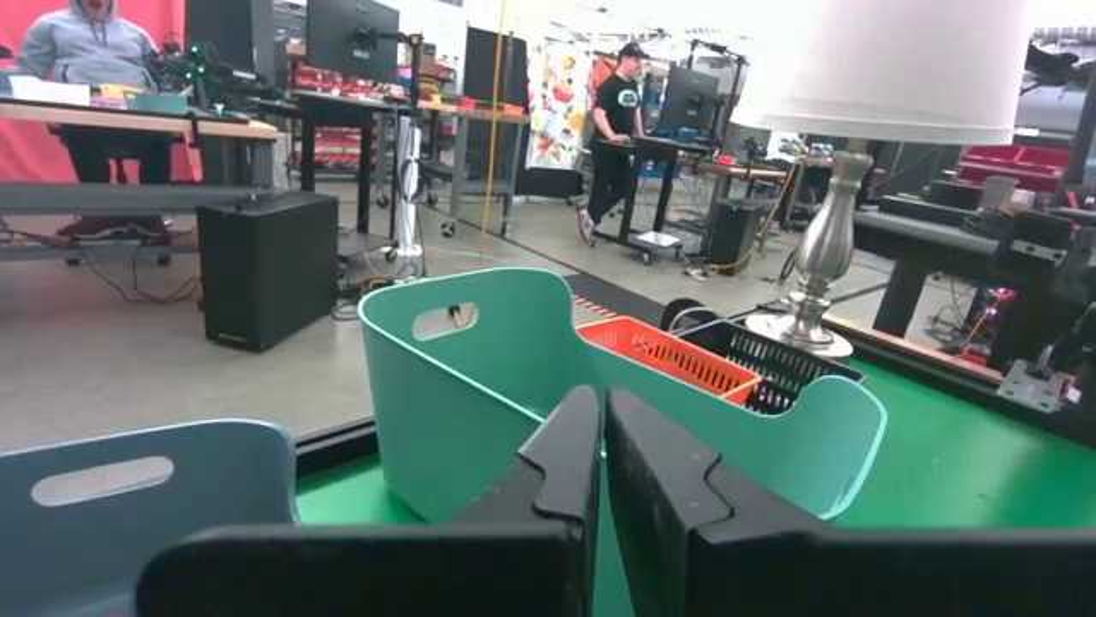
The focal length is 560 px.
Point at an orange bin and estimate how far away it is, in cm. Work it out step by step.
Position in the image: (634, 340)
Endpoints: (594, 323), (752, 390)
Size in the image = √((752 − 594)² + (390 − 323)²) = 172 px
True size ≈ 15.8 cm
Distance = focal length × true size ÷ size in the image = 560 × 15.8 ÷ 172 = 51.4 cm
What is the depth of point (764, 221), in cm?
466.3
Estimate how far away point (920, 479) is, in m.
0.45
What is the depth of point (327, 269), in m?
2.61
